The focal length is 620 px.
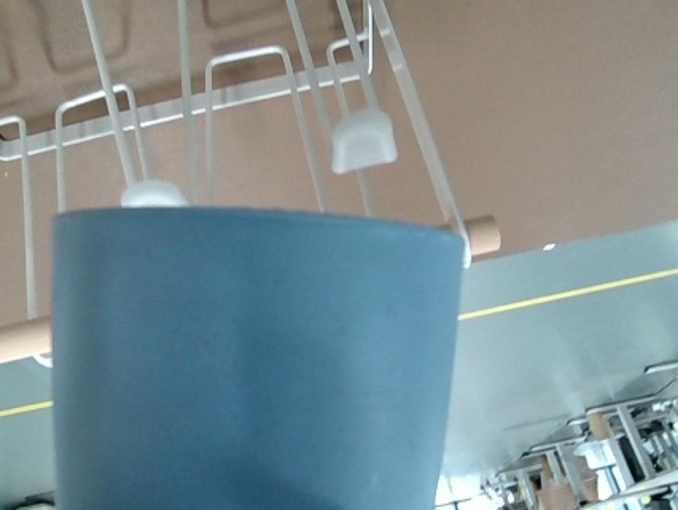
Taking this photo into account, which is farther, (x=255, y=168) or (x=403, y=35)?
(x=255, y=168)

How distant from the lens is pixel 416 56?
39.3 cm

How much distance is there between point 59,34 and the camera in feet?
1.044

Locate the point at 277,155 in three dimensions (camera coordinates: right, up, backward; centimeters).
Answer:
(-4.4, 6.9, -43.7)

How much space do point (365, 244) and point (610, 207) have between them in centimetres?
60.0

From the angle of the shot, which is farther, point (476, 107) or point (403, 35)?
point (476, 107)

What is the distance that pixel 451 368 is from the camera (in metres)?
0.100

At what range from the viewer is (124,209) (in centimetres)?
7.9

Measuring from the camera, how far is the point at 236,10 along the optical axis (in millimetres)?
334

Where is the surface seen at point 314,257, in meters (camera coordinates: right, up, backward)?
(-0.003, 0.000, -0.079)

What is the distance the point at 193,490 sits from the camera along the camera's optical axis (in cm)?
8.0

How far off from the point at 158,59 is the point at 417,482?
1.026 feet

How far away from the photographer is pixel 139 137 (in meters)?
0.379

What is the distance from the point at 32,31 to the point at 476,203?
1.238 feet

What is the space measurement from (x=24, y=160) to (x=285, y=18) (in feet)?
0.566

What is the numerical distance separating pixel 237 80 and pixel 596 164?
33.3 cm

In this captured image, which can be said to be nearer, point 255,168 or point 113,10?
point 113,10

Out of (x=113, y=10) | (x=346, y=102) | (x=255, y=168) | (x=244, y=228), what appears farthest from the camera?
(x=255, y=168)

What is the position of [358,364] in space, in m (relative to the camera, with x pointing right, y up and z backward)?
(0.003, -0.015, -0.083)

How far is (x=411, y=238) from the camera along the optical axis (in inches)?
3.41

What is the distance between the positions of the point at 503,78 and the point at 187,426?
0.399 meters

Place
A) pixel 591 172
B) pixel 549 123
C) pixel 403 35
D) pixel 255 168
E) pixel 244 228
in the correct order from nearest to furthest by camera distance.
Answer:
pixel 244 228 < pixel 403 35 < pixel 255 168 < pixel 549 123 < pixel 591 172

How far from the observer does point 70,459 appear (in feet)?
0.288
